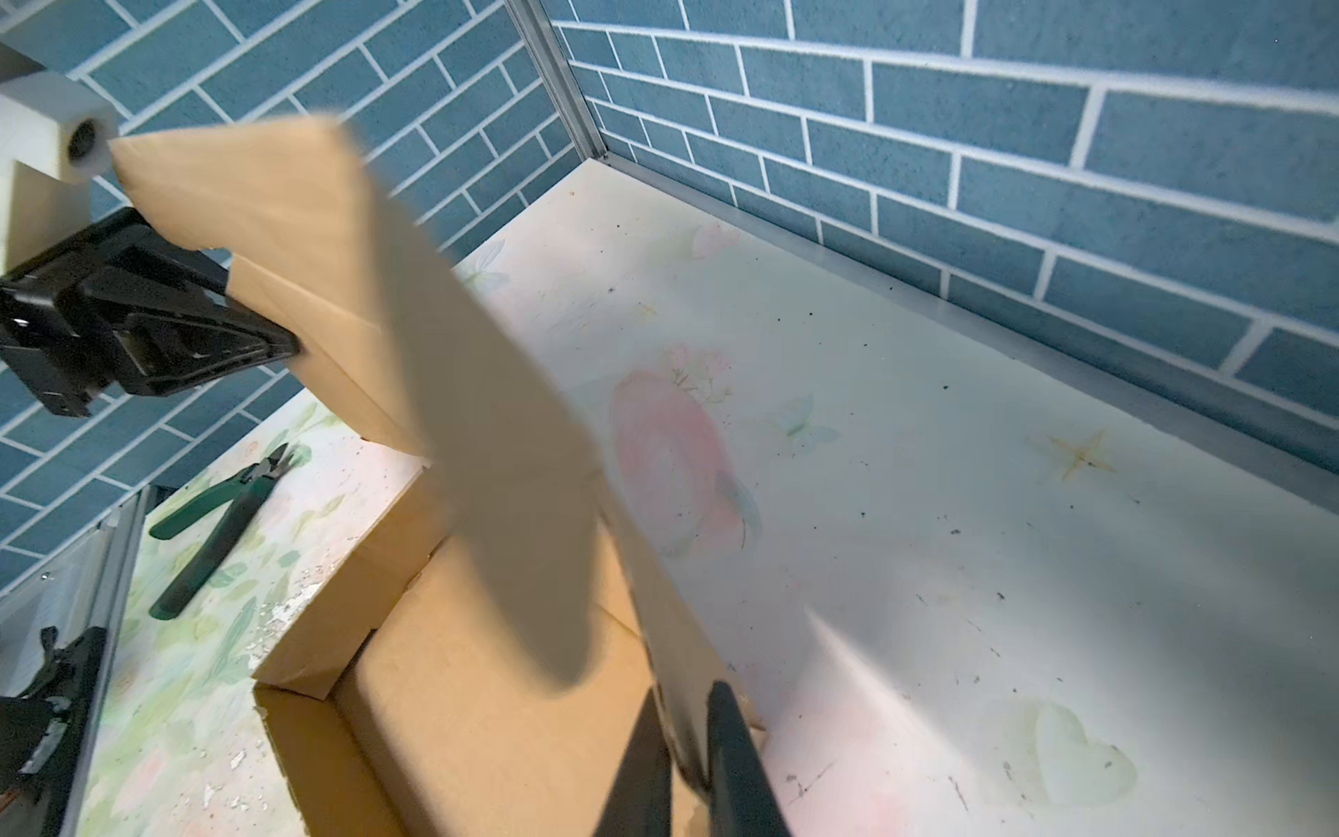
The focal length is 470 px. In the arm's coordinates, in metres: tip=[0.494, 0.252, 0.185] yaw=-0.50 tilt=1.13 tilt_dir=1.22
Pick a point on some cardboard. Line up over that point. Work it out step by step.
Cardboard: at (485, 702)
Going straight down, the gripper lands at: (792, 769)
Offset right in the image: about -0.177 m
Offset up in the image: about 0.037 m
Image right, in the arm's axes = (cos(yaw), sin(yaw)) = (cos(-0.50), sin(-0.50)) = (0.878, -0.479)
Image up, in the arm's axes = (-sin(yaw), cos(yaw)) = (0.479, 0.878)
Move = offset right * image right + offset up * image up = -0.177 * (0.878, -0.479) + 0.037 * (0.479, 0.878) = (-0.138, 0.117) m
Goal = tip + move = (0.494, 0.252) + (-0.138, 0.117) = (0.356, 0.369) m
Distance to move = sqrt((-0.138)^2 + 0.117^2) = 0.181 m
Lined up already (within 0.02 m)? 0.181 >= 0.02, so no
